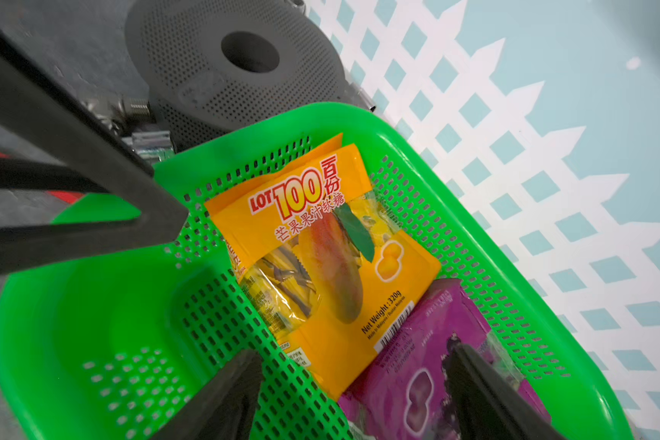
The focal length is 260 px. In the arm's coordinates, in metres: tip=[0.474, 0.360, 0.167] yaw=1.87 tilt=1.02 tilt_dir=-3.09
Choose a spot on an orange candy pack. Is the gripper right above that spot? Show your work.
Orange candy pack: pixel (335, 276)
Spot straight below the gripper: (302, 371)
Gap right in the picture ≈ 0.017 m
Gap up in the picture ≈ 0.063 m
Picture right, in the arm's axes = (cos(yaw), sin(yaw)) = (cos(1.87), sin(1.87)) = (-0.295, 0.956)
Picture up, in the arm's axes = (-sin(yaw), cos(yaw)) = (-0.956, -0.295)
Move = gap right × picture right + gap up × picture up = 0.017 × (-0.295, 0.956) + 0.063 × (-0.956, -0.295) = (-0.065, -0.002) m
Target = tip + move = (0.474, 0.360) + (-0.065, -0.002) = (0.409, 0.358) m
Distance to move = √((-0.065)² + (-0.002)²) = 0.065 m
Lined up (within 0.02 m)? 0.065 ≥ 0.02, so no
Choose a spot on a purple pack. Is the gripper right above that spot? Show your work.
Purple pack: pixel (396, 406)
Spot straight below the gripper: (302, 371)
Gap right in the picture ≈ 0.067 m
Gap up in the picture ≈ -0.019 m
Picture right, in the arm's axes = (cos(yaw), sin(yaw)) = (cos(1.87), sin(1.87)) = (-0.295, 0.956)
Picture up, in the arm's axes = (-sin(yaw), cos(yaw)) = (-0.956, -0.295)
Move = gap right × picture right + gap up × picture up = 0.067 × (-0.295, 0.956) + (-0.019) × (-0.956, -0.295) = (-0.002, 0.070) m
Target = tip + move = (0.474, 0.360) + (-0.002, 0.070) = (0.472, 0.430) m
Distance to move = √((-0.002)² + 0.070²) = 0.070 m
Lined up (within 0.02 m)? 0.070 ≥ 0.02, so no
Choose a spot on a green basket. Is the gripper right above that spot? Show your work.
Green basket: pixel (75, 370)
Spot straight below the gripper: (302, 371)
Gap right in the picture ≈ -0.118 m
Gap up in the picture ≈ -0.001 m
Picture right, in the arm's axes = (cos(yaw), sin(yaw)) = (cos(1.87), sin(1.87)) = (-0.295, 0.956)
Picture up, in the arm's axes = (-sin(yaw), cos(yaw)) = (-0.956, -0.295)
Move = gap right × picture right + gap up × picture up = -0.118 × (-0.295, 0.956) + (-0.001) × (-0.956, -0.295) = (0.036, -0.113) m
Target = tip + move = (0.474, 0.360) + (0.036, -0.113) = (0.510, 0.247) m
Distance to move = √(0.036² + (-0.113)²) = 0.119 m
Lined up (within 0.02 m)? 0.119 ≥ 0.02, so no
